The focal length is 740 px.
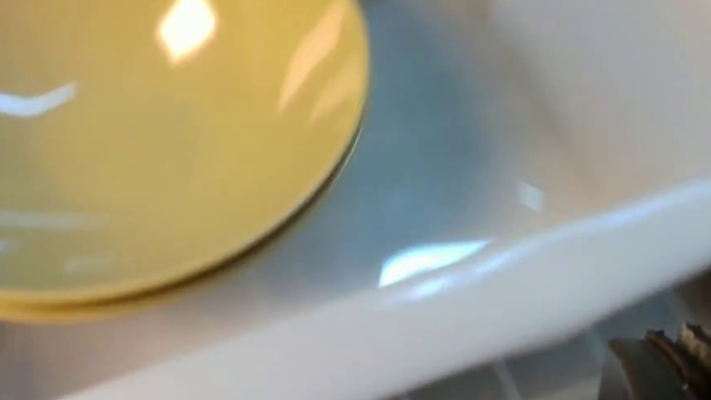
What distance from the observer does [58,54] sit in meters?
0.35

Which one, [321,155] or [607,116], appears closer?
[321,155]

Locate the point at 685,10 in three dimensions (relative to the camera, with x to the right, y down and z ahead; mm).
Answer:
(130, -75, 289)

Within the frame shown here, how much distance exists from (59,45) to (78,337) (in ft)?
0.44

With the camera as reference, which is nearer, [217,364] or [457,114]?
[217,364]

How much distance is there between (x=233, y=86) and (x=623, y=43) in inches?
7.08

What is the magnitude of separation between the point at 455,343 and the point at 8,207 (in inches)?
7.76

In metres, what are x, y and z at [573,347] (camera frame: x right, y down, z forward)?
(0.103, 0.069, 0.344)

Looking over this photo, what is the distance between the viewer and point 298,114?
1.035 feet

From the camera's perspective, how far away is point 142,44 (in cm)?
36.0

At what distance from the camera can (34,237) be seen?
286 millimetres

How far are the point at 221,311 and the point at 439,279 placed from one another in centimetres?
16.6

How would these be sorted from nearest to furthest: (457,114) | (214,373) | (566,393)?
(214,373) < (566,393) < (457,114)

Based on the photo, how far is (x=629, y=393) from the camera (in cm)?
10.0

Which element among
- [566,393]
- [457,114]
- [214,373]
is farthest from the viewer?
[457,114]

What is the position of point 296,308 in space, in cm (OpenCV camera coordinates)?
(-2.7, 5.1, 34.7)

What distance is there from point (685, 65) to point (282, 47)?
17.3cm

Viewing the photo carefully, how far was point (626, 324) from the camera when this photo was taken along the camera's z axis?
350mm

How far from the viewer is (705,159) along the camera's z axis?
300 millimetres

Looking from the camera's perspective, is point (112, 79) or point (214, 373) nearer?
point (214, 373)

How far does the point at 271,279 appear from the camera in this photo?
35.2 cm

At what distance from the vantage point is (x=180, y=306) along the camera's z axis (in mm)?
345
